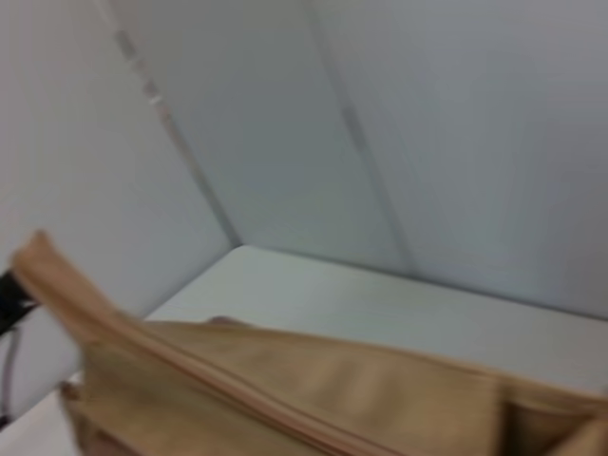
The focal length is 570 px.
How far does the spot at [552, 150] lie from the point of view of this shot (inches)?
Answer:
~17.1 in
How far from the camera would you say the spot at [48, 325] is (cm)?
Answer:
~81.0 cm
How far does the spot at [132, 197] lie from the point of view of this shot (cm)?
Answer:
~85.1 cm
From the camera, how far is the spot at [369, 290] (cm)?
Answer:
~66.6 cm
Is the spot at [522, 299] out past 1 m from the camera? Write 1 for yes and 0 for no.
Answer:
0
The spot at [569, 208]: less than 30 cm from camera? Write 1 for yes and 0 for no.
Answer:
0
